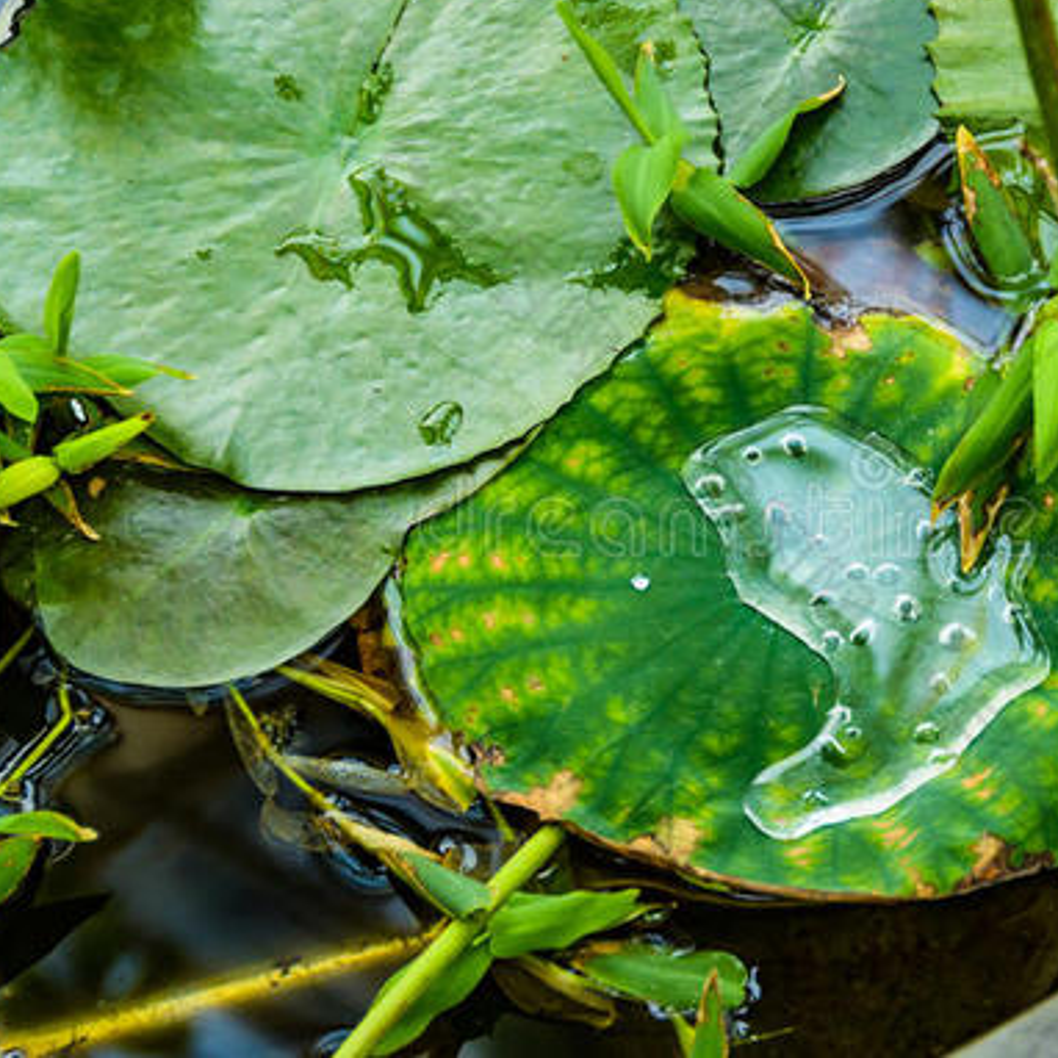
How far into the scene is point (793,674), counting from the camera? A rough figure will do. 54 cm
what depth is the large green lily pad seen at (718,679) at
A rough figure will do. 54 cm
How far into the scene is the narrow green leaf blade seen at (4,829), counting from the camera? A rough figure will do. 53 cm
How far back from the lens is point (23,358)? A rough figure will do. 56 cm
How far away does the clear water puddle on leaf seen at (862,613) sit from the point where this was shot? A rough figure will do. 55 cm
Which is at a greater distance from the camera, the green sprout seen at (1056,322) or point (890,31)? point (890,31)
What's the spatial distance between the narrow green leaf blade seen at (4,829) and the green sprout seen at (1056,322)? A rough figure will do. 28 cm
Checking: how far is the large green lily pad seen at (718,679) from the clear water puddle on leaf seen at (862,613)? A rough figure will do. 4 cm
